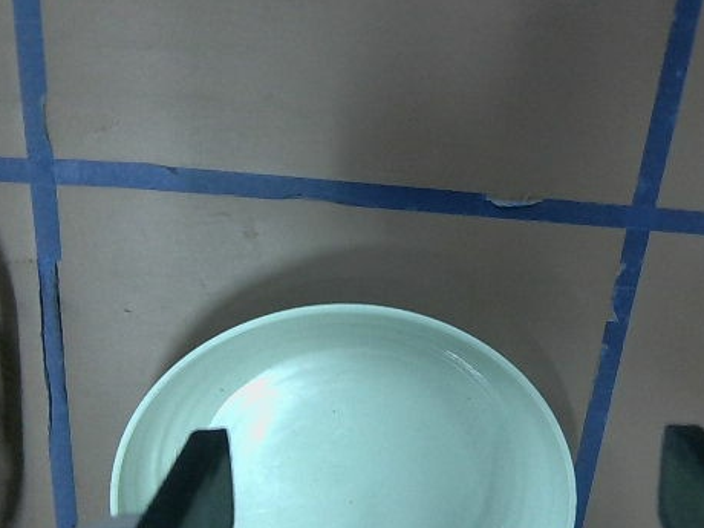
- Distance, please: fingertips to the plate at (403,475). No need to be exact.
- 169 mm
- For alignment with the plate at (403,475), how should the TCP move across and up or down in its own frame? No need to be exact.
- 10 mm left, 83 mm down
